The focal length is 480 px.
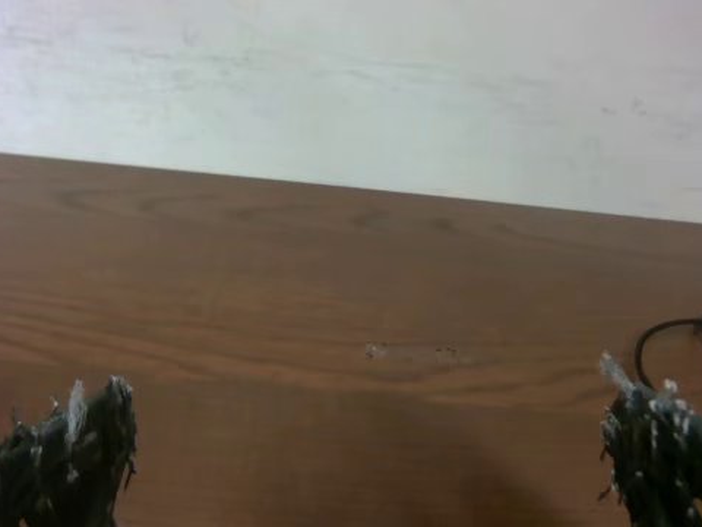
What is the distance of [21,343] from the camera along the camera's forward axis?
339mm

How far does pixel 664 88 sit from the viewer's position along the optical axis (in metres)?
0.530

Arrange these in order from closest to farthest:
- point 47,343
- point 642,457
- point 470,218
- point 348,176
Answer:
1. point 642,457
2. point 47,343
3. point 470,218
4. point 348,176

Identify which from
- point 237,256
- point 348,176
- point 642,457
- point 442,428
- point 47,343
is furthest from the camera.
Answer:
point 348,176

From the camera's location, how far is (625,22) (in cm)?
49.9

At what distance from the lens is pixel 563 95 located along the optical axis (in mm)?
543

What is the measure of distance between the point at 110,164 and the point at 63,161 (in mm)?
59

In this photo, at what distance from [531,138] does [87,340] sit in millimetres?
512

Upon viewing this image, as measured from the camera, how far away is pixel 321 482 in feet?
0.873

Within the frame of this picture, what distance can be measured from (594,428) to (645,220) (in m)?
0.406

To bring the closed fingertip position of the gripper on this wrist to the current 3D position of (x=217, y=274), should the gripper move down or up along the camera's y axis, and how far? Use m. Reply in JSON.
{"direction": "up", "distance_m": 0.025}

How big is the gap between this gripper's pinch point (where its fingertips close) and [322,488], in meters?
0.191

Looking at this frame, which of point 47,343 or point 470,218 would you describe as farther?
point 470,218

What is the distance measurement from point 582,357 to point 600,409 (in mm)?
52

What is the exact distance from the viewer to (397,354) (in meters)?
0.358

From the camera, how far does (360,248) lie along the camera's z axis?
19.23 inches

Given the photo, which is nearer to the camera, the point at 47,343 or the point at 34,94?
the point at 47,343

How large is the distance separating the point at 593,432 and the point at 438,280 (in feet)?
0.612

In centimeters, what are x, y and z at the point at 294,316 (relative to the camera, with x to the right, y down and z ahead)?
(-4.5, 4.3, 38.8)

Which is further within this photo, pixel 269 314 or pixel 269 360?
pixel 269 314

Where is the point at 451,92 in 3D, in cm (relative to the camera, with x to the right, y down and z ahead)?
(11.7, -19.9, 54.9)

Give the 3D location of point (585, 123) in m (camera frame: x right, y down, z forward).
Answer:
(0.280, -0.167, 0.557)

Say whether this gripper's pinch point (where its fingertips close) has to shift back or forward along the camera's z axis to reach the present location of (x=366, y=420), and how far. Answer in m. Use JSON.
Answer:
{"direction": "forward", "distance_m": 0.210}

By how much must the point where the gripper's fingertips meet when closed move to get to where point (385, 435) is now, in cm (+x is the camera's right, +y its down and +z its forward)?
(2.0, 7.3, 20.1)

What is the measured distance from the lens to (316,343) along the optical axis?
362 mm

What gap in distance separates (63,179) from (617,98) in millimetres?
660

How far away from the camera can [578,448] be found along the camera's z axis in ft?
0.975
